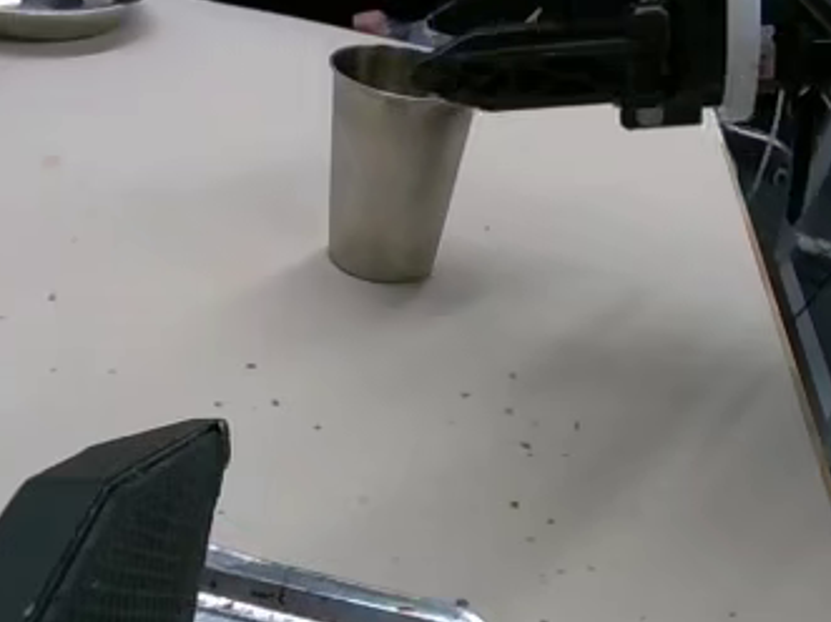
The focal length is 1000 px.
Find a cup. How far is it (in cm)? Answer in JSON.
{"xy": [400, 139], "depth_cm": 38.1}
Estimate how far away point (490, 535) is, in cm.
30.3
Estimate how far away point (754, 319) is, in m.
0.457
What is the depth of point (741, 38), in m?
0.317
